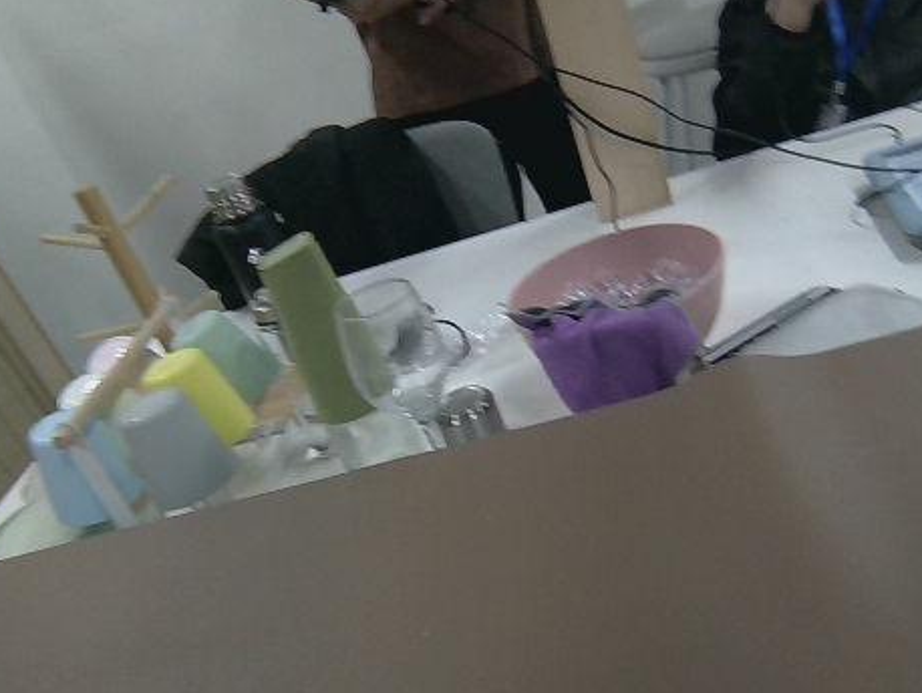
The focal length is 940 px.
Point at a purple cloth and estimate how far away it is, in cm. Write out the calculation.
Location: (604, 357)
Edges: (545, 369), (693, 330)
Size in the image = √((693 − 545)² + (369 − 330)²) = 153 px
Real size ≈ 12.2 cm
Distance from the camera = focal length × real size / size in the image = 940 × 12.2 / 153 = 75.0 cm
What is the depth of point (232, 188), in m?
1.037
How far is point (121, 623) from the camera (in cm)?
61.9
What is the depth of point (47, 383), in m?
1.943
